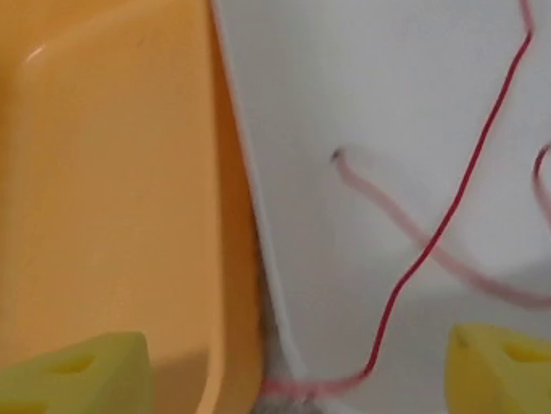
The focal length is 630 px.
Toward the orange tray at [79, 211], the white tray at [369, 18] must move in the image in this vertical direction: down.
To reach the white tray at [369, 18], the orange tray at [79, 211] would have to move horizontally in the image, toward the right.
